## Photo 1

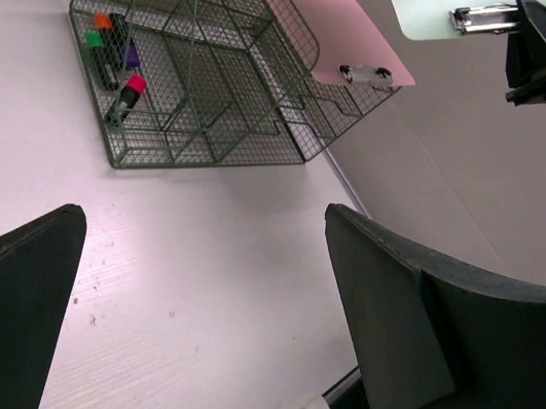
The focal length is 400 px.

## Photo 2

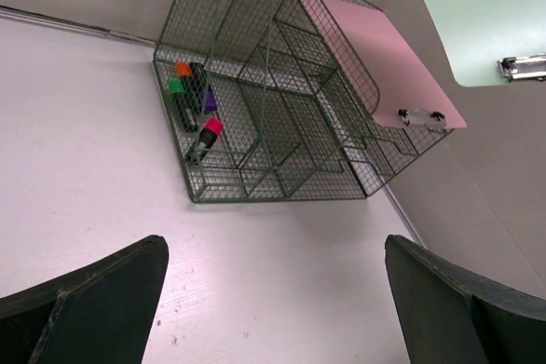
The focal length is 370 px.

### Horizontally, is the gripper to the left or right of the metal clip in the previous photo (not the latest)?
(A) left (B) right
(A)

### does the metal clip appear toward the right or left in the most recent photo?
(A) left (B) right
(B)

